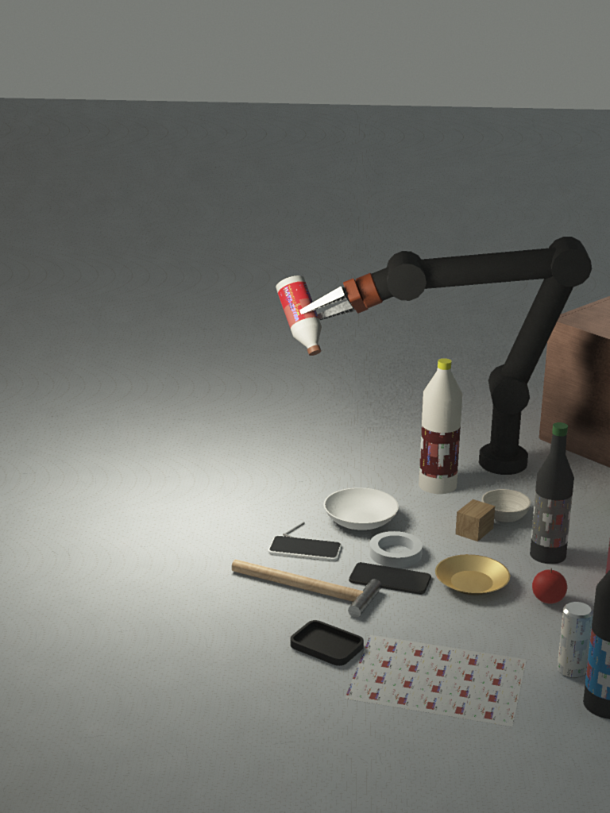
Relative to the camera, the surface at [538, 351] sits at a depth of 10.4 feet.
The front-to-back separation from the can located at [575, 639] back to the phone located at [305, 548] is 1.4 feet.
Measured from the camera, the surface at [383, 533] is 9.7 feet away.
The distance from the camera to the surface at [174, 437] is 11.3 feet.
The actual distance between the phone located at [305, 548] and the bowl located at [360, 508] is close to 0.7 feet.
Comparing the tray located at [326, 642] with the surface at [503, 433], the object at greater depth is the surface at [503, 433].
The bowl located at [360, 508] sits 10.1 feet from the camera.
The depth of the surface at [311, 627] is 8.7 feet.
